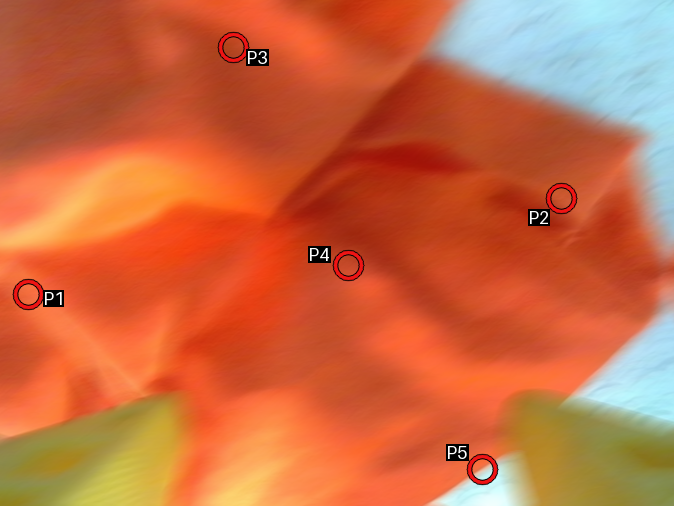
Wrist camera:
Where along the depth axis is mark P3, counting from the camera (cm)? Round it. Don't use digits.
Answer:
Fifteen centimetres.
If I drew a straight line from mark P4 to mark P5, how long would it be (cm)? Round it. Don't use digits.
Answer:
Ten centimetres.
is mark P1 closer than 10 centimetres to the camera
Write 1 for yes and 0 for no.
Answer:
0
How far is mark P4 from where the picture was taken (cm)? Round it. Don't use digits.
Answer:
Eighteen centimetres.
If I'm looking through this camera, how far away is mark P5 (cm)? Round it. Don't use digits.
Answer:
Seventeen centimetres.
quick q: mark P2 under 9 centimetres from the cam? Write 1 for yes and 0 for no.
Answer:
0
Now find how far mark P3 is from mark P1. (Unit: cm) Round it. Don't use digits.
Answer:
Eleven centimetres.
